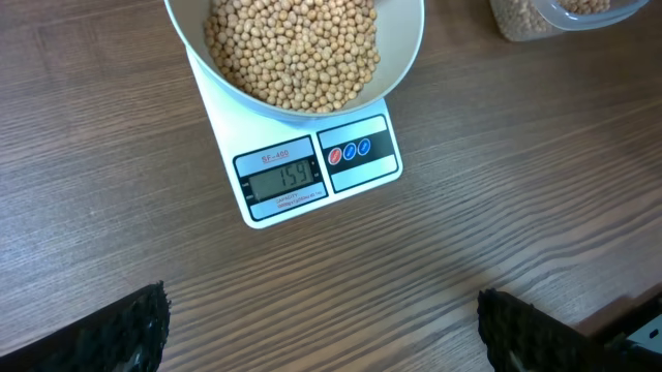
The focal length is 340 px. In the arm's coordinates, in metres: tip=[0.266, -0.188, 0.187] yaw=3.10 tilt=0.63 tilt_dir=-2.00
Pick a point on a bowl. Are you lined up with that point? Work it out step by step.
Bowl: pixel (400, 55)
Spot straight below the gripper: (269, 253)
Gap right in the picture ≈ 0.081 m
Gap up in the picture ≈ 0.145 m
Picture right, in the arm's axes = (cos(yaw), sin(yaw)) = (cos(3.10), sin(3.10)) = (-0.999, 0.042)
Picture up, in the arm's axes = (-sin(yaw), cos(yaw)) = (-0.042, -0.999)
Move = gap right × picture right + gap up × picture up = 0.081 × (-0.999, 0.042) + 0.145 × (-0.042, -0.999) = (-0.087, -0.141) m
New position = tip + move = (0.266, -0.188) + (-0.087, -0.141) = (0.179, -0.329) m
Distance to move = √((-0.087)² + (-0.141)²) = 0.166 m
Lined up (within 0.02 m)? 0.166 ≥ 0.02, so no
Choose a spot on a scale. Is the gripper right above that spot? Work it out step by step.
Scale: pixel (302, 164)
Spot straight below the gripper: (269, 253)
Gap right in the picture ≈ 0.024 m
Gap up in the picture ≈ 0.075 m
Picture right, in the arm's axes = (cos(yaw), sin(yaw)) = (cos(3.10), sin(3.10)) = (-0.999, 0.042)
Picture up, in the arm's axes = (-sin(yaw), cos(yaw)) = (-0.042, -0.999)
Move = gap right × picture right + gap up × picture up = 0.024 × (-0.999, 0.042) + 0.075 × (-0.042, -0.999) = (-0.027, -0.074) m
New position = tip + move = (0.266, -0.188) + (-0.027, -0.074) = (0.239, -0.262) m
Distance to move = √((-0.027)² + (-0.074)²) = 0.079 m
Lined up (within 0.02 m)? 0.079 ≥ 0.02, so no
